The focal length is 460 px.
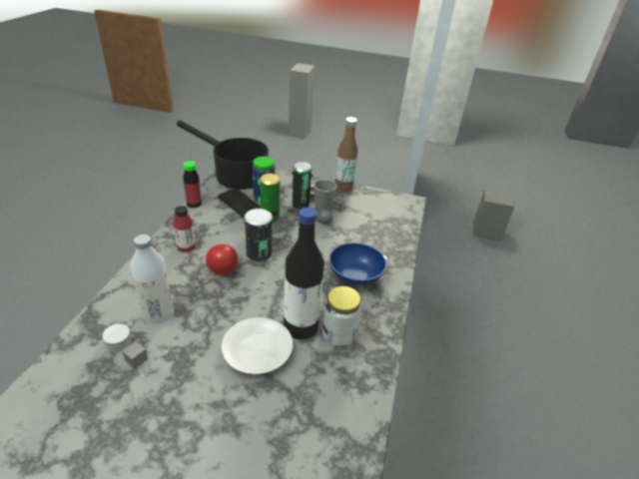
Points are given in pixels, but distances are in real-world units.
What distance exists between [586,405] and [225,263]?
147.6 cm

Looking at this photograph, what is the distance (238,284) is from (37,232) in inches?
67.56

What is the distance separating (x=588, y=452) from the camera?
1558mm

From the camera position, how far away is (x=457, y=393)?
5.603 ft

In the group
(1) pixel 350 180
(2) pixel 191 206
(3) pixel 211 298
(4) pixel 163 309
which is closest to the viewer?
(4) pixel 163 309

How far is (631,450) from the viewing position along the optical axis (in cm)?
157.3

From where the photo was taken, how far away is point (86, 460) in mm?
745

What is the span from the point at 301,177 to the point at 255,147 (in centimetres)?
30.0

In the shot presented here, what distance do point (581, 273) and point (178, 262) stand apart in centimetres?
204.3

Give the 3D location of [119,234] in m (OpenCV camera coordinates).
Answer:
(-1.012, -0.028, 2.322)

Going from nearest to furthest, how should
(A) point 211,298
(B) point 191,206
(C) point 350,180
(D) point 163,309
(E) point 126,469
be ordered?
(E) point 126,469, (D) point 163,309, (A) point 211,298, (B) point 191,206, (C) point 350,180

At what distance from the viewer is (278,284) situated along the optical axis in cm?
109.8

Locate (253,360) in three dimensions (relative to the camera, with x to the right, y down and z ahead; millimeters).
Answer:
(-132, 242, 916)

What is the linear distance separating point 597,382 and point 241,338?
5.052 ft

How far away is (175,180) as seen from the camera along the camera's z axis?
2.763 m

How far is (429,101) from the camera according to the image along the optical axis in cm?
201.7

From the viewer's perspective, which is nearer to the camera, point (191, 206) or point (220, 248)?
point (220, 248)

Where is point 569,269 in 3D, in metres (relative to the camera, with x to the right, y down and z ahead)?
(1.269, 0.154, 2.330)

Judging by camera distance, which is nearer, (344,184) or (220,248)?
(220,248)

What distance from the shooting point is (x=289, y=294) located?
2.974 feet

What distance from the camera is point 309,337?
0.974m

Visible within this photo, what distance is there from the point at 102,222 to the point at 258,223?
1637mm

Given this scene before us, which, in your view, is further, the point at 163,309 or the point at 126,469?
the point at 163,309
